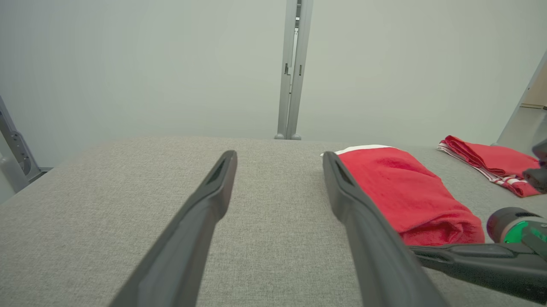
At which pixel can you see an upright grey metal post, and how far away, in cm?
(292, 68), 71.4 centimeters
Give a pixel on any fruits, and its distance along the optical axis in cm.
can't see any fruits
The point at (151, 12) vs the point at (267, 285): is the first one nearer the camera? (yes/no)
no
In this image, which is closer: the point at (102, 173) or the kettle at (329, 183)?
not visible
